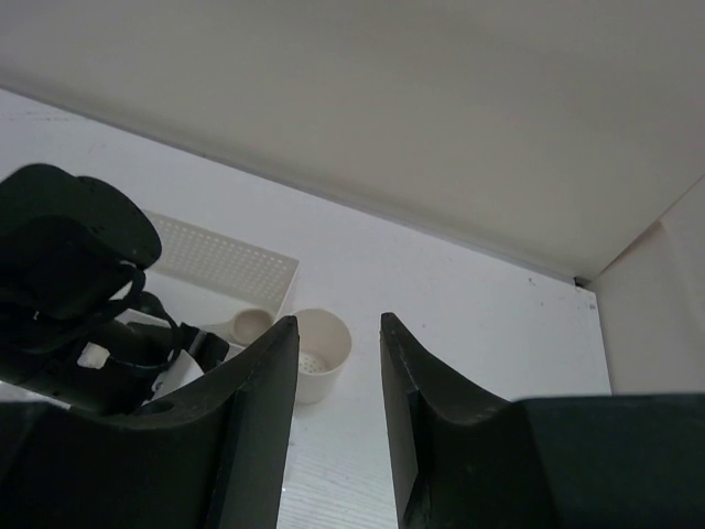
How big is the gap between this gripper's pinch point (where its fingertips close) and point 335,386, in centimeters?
36.0

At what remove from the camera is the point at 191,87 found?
0.623 meters

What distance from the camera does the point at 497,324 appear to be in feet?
1.964

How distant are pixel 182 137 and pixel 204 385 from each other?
69.2cm

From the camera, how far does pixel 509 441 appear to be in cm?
3.4

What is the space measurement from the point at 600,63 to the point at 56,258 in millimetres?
540

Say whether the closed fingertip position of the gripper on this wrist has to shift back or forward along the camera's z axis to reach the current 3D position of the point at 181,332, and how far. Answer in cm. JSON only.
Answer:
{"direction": "forward", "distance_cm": 13.6}

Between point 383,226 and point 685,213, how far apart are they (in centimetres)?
40.0

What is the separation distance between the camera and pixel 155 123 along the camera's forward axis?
686mm

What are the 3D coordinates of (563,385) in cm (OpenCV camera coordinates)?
(27.0, 15.2, 55.9)

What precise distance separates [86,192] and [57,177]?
0.52 inches

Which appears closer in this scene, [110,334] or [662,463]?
[662,463]

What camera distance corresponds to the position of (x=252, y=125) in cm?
64.6

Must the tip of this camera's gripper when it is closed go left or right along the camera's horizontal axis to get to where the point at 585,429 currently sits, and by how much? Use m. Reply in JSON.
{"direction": "right", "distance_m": 0.022}

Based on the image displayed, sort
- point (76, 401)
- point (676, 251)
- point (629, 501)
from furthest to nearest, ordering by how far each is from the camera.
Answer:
point (676, 251) → point (76, 401) → point (629, 501)

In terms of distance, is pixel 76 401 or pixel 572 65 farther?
pixel 572 65

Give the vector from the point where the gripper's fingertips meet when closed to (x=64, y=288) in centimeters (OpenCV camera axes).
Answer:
(-13.7, -0.9, 6.1)

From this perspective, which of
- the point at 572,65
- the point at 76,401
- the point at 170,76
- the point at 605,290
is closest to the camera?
the point at 76,401

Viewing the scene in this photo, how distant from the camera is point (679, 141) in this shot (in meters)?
0.515

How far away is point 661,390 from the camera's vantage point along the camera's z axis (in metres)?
0.498

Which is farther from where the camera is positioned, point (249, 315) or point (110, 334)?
point (249, 315)

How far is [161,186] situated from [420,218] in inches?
15.44

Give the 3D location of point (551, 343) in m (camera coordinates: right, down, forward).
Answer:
(0.272, 0.104, 0.598)

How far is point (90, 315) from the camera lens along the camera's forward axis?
229 millimetres

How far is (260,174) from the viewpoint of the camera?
69.3 centimetres

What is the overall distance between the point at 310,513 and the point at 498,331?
0.335 metres

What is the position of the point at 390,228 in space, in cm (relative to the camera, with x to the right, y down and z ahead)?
(5.5, -6.0, 67.3)
